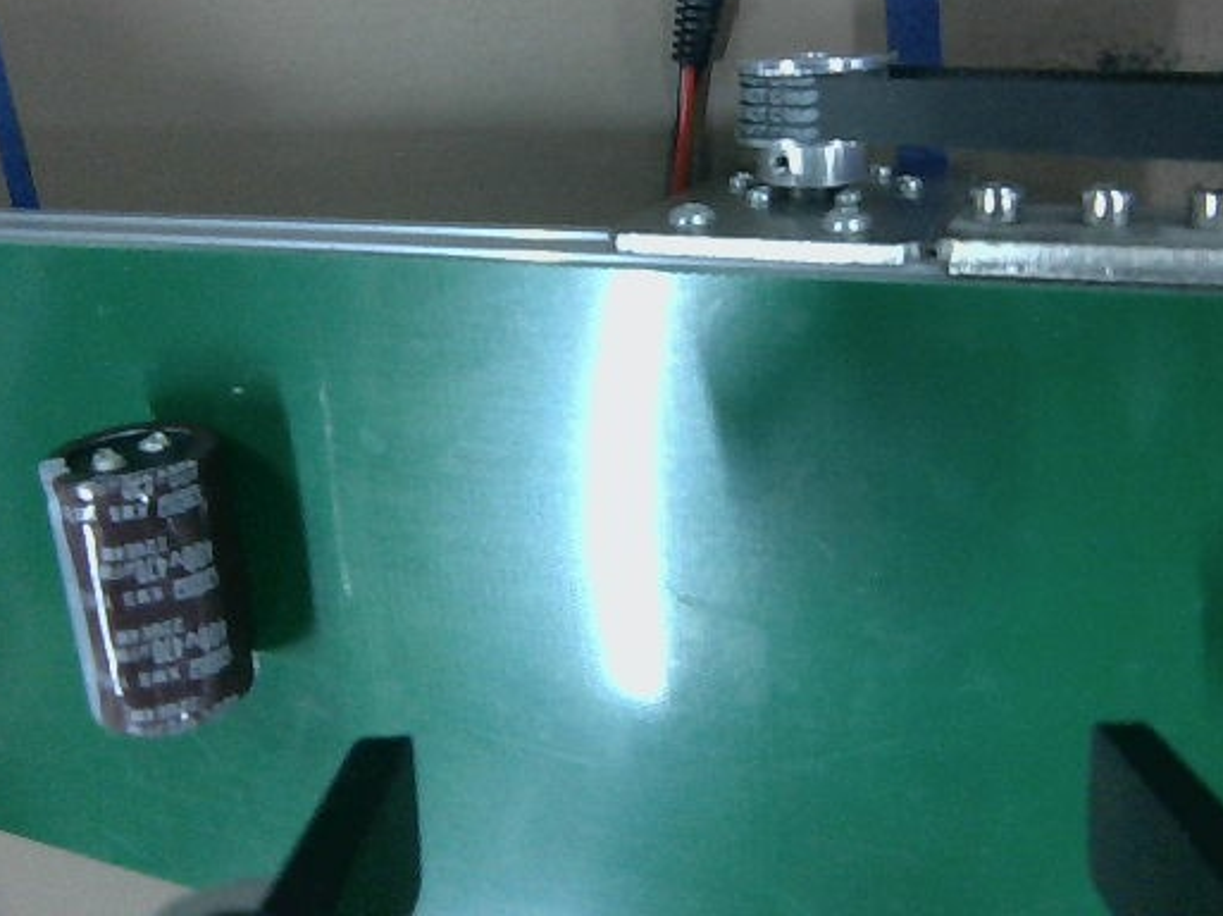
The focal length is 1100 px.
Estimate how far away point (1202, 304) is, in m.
0.142
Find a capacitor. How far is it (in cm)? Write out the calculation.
Location: (146, 545)
Opposite edges: (122, 427), (186, 728)
Apparent size = sqrt((186 - 122)**2 + (728 - 427)**2) = 308 px
Real size ~ 5.8 cm
Depth = focal length * real size / apparent size = 1100 * 5.8 / 308 = 20.7 cm
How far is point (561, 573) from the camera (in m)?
0.190
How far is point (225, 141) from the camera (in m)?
0.275
